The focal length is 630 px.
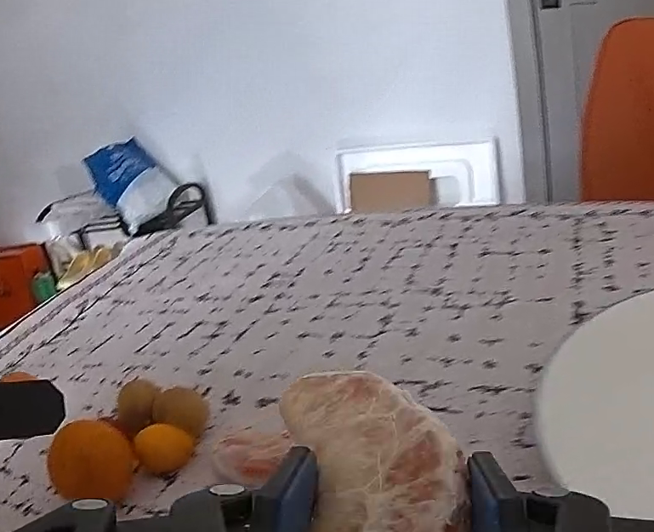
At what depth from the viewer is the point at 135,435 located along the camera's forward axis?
308 millimetres

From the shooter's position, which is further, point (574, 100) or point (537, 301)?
point (574, 100)

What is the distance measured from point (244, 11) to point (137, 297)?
1.526m

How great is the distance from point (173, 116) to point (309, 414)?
2019mm

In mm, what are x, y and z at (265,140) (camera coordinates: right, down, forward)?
(-193, -391, 1945)

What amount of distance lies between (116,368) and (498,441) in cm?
24.0

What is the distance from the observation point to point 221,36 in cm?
185.9

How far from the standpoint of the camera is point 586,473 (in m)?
0.191

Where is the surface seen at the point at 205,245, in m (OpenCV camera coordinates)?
(-0.116, -0.020, 0.597)

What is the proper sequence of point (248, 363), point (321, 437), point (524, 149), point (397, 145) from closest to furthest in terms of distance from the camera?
point (321, 437) → point (248, 363) → point (524, 149) → point (397, 145)

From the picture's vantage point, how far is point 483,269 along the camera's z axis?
418 millimetres

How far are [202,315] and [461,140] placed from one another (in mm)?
1429

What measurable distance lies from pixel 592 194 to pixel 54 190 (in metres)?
2.156

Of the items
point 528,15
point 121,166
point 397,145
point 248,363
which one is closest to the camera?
point 248,363

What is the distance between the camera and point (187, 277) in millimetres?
519

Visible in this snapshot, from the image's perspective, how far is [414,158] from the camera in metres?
1.776

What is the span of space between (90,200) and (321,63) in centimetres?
88.0

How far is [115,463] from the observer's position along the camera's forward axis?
0.843 ft

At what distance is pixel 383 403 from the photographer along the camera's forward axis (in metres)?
0.139

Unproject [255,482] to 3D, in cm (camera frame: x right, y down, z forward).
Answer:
(-3.1, 8.8, 25.1)

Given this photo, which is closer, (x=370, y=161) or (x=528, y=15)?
(x=528, y=15)

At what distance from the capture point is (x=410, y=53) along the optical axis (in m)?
1.690
